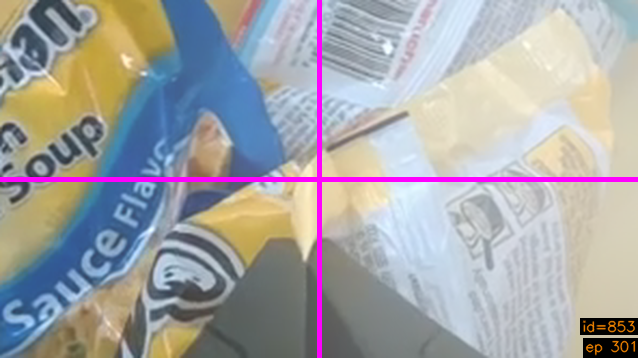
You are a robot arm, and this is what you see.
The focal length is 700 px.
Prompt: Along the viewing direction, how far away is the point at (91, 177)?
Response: Roughly 5.9 inches

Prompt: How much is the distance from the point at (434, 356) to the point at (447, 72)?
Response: Roughly 4.5 inches

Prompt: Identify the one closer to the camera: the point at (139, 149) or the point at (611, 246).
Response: The point at (139, 149)

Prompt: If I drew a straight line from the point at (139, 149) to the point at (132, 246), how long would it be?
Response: Roughly 0.8 inches

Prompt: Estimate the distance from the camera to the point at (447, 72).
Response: Roughly 6.9 inches

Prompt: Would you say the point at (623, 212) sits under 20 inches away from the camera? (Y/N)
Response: Y

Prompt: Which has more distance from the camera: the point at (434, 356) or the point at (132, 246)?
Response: The point at (132, 246)

